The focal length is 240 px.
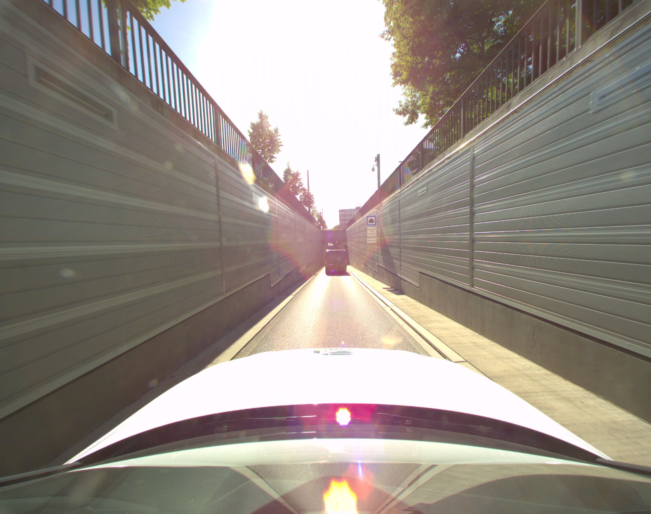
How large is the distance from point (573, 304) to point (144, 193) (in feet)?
16.5

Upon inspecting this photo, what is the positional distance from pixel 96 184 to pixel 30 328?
4.16ft

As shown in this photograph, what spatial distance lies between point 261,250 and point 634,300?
7.13 meters

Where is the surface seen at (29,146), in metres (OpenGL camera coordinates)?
(-2.18, 0.78, -1.76)

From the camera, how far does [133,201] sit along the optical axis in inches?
105

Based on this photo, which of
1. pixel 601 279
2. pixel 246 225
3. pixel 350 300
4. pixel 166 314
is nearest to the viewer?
pixel 601 279

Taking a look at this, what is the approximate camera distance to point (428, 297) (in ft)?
22.7

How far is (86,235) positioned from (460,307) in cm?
594

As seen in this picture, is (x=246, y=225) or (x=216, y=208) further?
(x=246, y=225)

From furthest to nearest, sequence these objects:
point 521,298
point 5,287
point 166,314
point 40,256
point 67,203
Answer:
1. point 521,298
2. point 166,314
3. point 67,203
4. point 40,256
5. point 5,287

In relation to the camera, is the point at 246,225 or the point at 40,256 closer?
the point at 40,256

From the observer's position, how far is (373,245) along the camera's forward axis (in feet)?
53.6

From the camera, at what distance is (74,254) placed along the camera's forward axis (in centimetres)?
204

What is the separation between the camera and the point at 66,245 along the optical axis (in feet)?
6.53

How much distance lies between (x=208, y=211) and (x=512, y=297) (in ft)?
16.8

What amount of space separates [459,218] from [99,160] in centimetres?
565

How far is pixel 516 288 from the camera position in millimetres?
3571

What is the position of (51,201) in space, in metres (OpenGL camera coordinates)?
(-2.16, 0.41, -1.89)

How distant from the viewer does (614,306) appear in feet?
7.61

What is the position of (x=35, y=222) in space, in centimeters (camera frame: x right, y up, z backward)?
(-215, 24, -178)

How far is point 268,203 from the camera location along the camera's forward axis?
853cm

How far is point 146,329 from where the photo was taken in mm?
2808

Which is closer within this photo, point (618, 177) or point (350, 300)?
point (618, 177)
